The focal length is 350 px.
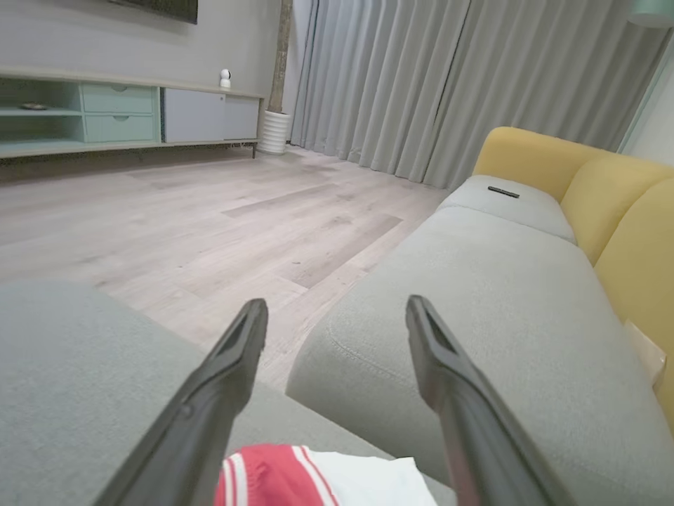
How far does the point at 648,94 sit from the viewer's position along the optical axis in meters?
2.532

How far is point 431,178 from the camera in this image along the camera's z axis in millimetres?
3538

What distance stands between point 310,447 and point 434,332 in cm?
27.9

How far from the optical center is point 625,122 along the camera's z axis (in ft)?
9.087

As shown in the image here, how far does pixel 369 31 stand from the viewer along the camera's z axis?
342.8cm

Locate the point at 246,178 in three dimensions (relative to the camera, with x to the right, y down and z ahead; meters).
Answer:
(-0.626, -0.515, 2.434)

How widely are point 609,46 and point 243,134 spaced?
114.30 inches

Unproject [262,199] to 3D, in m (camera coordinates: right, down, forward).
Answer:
(-0.450, -0.316, 2.105)

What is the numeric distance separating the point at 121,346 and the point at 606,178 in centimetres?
184.1

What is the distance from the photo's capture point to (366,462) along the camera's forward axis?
0.314m

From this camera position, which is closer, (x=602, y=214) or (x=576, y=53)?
(x=602, y=214)

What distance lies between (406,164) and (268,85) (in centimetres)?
154.5

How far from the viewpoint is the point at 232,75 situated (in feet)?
9.837

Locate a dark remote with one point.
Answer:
(503, 192)

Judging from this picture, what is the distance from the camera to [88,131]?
1.793 m

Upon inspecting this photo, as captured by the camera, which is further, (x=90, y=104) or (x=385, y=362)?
(x=90, y=104)

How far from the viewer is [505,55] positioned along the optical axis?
3005 mm
